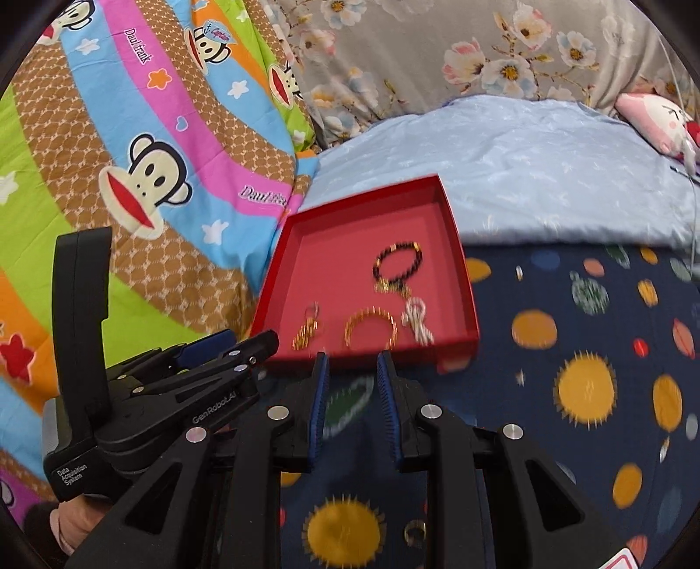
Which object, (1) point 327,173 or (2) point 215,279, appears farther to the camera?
(1) point 327,173

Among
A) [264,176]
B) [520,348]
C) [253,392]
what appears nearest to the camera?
[253,392]

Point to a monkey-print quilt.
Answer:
(131, 166)

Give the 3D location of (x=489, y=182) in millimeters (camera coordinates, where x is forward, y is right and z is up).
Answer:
(389, 234, 191)

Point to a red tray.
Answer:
[464,280]

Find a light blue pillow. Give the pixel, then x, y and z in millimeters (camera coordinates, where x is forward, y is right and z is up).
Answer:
[525,166], at (395, 330, 242)

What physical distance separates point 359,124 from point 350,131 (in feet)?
0.16

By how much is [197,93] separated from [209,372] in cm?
71.4

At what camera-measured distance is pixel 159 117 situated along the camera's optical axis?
0.37 meters

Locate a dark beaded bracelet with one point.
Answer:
(397, 261)

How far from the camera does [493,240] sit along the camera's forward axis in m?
0.32

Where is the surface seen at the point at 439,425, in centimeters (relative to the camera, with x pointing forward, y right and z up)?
(7.0, 2.6, -3.9)

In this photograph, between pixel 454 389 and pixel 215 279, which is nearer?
pixel 454 389

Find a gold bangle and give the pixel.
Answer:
[371,333]

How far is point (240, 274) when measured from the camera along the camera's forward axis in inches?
16.85

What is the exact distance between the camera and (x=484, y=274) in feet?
0.98

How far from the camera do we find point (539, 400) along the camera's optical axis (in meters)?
0.17

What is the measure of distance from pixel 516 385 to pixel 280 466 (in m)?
0.21

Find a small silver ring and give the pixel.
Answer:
(312, 310)

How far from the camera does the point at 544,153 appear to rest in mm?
421

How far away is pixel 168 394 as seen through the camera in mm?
95

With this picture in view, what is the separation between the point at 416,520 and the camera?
148mm

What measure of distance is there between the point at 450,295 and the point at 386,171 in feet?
1.26
